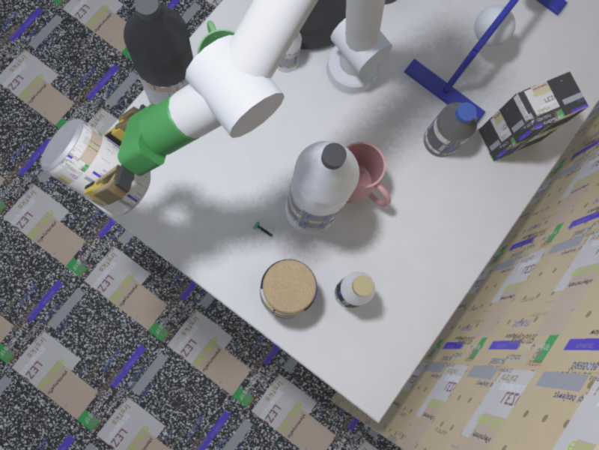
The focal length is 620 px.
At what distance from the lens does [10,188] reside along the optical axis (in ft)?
6.04

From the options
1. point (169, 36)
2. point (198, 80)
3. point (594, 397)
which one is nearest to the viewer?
point (594, 397)

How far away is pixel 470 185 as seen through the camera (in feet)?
3.60

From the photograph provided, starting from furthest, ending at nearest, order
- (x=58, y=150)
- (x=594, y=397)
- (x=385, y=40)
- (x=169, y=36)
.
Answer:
1. (x=385, y=40)
2. (x=169, y=36)
3. (x=58, y=150)
4. (x=594, y=397)

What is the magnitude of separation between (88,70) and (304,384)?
45.49 inches

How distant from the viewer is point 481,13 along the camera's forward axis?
1041 millimetres

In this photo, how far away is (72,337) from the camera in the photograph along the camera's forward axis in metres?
1.77

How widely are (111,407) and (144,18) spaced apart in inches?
50.05

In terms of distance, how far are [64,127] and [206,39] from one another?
36.2cm

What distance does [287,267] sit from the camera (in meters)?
0.94

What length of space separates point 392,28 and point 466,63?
0.20m

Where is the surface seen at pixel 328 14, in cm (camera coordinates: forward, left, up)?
(113.7, -5.2, 38.2)

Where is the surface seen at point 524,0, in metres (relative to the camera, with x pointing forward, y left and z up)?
(1.177, -0.424, 0.423)

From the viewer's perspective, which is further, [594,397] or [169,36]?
[169,36]

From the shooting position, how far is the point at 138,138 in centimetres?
67.6

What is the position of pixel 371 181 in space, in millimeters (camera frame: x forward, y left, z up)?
(1083, -124, 76)

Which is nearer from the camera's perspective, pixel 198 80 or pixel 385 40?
pixel 198 80

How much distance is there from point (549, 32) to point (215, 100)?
32.23 inches

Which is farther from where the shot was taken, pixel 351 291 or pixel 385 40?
pixel 385 40

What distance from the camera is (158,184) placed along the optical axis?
3.472ft

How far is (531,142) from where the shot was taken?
3.522 feet

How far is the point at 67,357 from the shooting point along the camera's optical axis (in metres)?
1.76

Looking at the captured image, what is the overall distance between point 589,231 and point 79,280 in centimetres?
141.6
